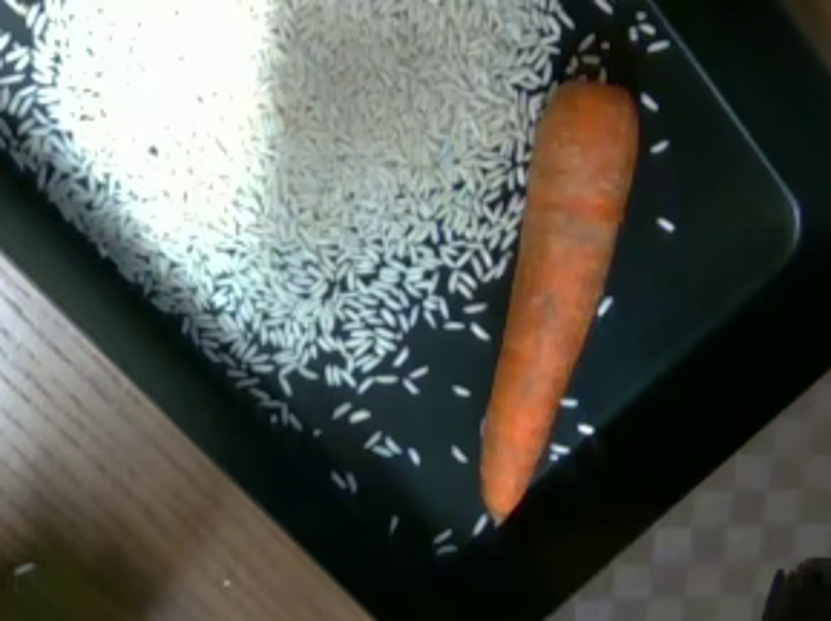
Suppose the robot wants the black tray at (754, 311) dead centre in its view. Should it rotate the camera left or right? right
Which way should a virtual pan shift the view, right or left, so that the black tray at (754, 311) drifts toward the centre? right
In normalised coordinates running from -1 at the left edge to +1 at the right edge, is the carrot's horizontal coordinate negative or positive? positive
